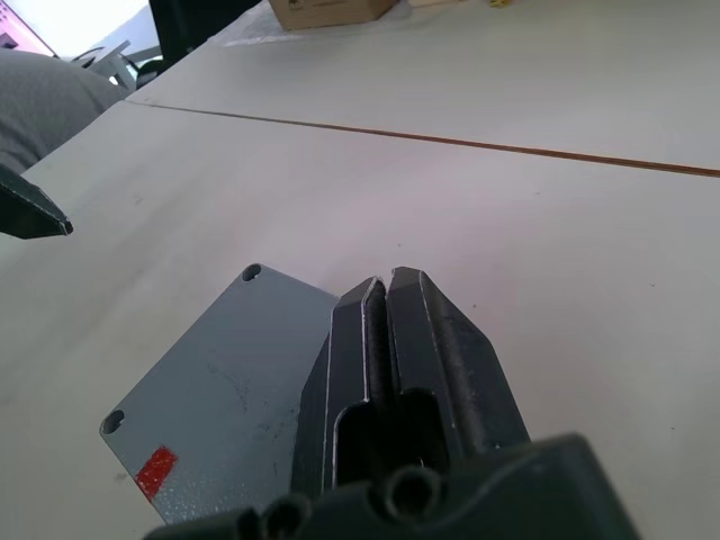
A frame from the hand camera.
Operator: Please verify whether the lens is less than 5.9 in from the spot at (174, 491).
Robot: yes
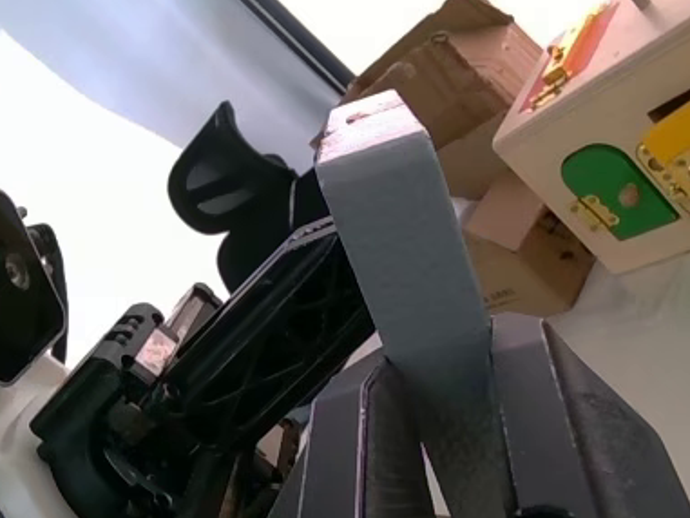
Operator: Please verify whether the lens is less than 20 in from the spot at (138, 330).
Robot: yes
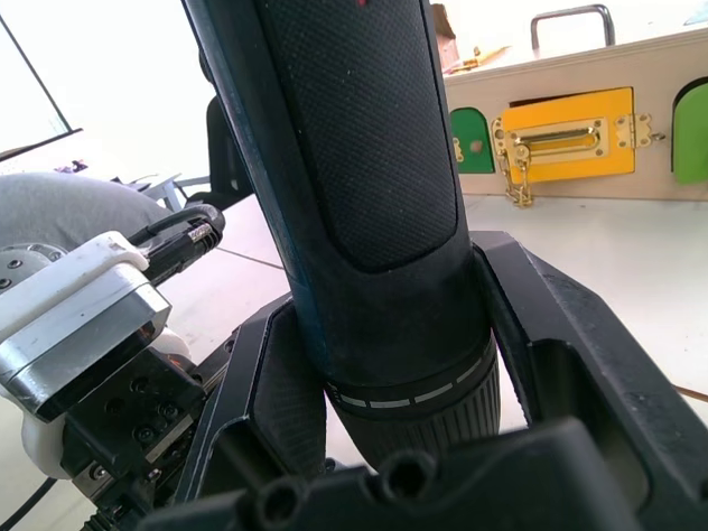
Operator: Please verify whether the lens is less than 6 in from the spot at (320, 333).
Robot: yes
